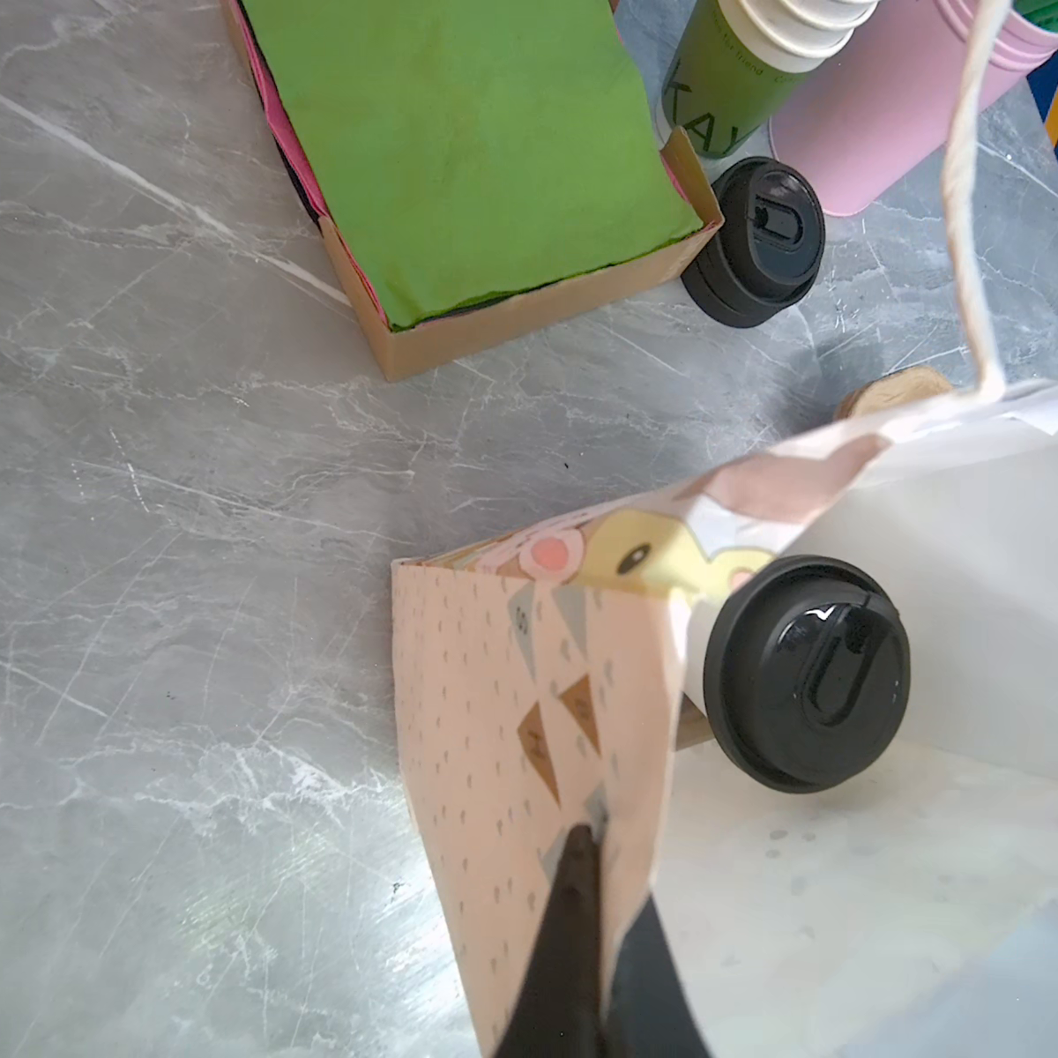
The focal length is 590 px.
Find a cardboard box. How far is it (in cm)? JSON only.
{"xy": [454, 336], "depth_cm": 30.8}
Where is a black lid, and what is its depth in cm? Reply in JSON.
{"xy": [748, 277], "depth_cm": 37.1}
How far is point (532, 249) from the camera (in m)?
0.314
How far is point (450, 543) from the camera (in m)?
0.325
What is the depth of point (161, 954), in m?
0.260
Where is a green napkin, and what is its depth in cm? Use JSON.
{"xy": [472, 119], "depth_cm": 31.4}
